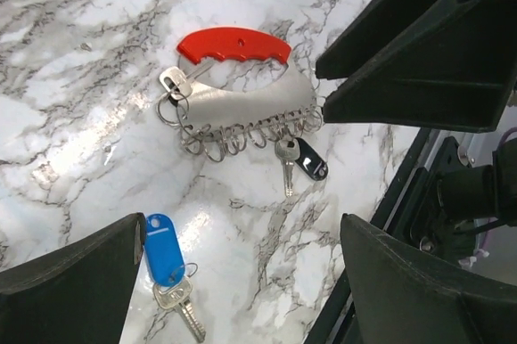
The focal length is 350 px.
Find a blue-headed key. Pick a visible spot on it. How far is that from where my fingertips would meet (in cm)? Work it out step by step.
Where the fingertips would meet: at (241, 223), depth ≈ 14.9 cm
Blue-headed key: at (163, 254), depth ≈ 23.0 cm
Ahead = object depth − fingertip depth = 23.0 − 14.9 = 8.1 cm
Right of the fingertips ≈ -5.5 cm
Down from the fingertips ≈ 3.1 cm
Total distance = √(ahead² + right² + down²) = √(8.1² + (-5.5)² + 3.1²) = 10.3 cm
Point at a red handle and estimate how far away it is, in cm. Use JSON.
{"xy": [223, 43], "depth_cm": 28.9}
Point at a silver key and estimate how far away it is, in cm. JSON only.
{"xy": [286, 148], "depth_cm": 31.2}
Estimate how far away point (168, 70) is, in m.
0.259
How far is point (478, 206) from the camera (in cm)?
39.4
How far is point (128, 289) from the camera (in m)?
0.131
